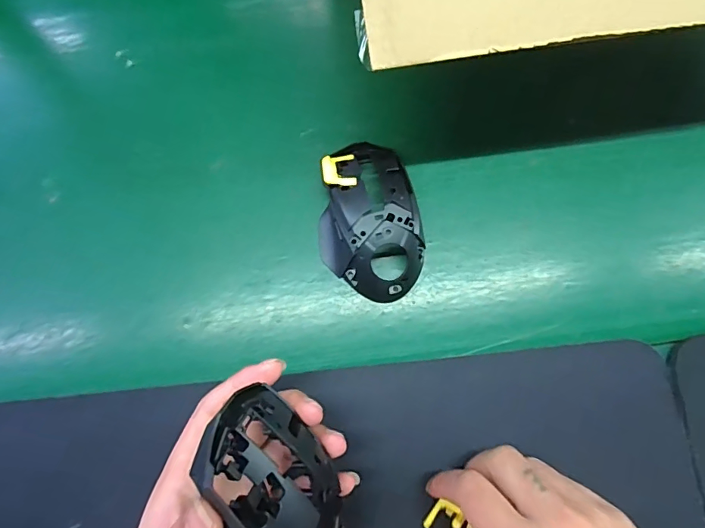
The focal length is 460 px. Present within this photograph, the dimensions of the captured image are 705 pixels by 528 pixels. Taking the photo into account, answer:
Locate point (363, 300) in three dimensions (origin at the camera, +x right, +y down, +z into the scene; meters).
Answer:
(0.009, 0.025, 0.333)

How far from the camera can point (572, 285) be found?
1.074 ft

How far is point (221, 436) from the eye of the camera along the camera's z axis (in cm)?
20.7

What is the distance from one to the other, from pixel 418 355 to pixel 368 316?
4.4 cm

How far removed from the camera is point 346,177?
324 mm

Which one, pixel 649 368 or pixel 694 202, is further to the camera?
pixel 694 202

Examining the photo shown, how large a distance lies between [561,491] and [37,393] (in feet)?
1.067

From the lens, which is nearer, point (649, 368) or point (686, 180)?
point (649, 368)

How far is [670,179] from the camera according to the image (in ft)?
1.132

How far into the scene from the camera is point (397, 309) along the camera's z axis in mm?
330

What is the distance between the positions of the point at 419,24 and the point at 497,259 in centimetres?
18.4

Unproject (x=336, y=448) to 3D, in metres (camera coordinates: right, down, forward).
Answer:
(-0.007, 0.096, 0.253)

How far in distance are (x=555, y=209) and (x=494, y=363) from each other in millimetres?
127

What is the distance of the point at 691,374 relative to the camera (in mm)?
305

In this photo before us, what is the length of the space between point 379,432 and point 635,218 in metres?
0.247

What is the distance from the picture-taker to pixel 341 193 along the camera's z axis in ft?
1.049

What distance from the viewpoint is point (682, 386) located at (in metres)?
0.305

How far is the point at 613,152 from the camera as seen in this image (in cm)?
35.1

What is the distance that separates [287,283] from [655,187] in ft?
0.963

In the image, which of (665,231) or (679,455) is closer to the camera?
(679,455)

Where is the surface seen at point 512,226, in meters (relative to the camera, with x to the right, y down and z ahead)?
(0.123, -0.030, 0.343)
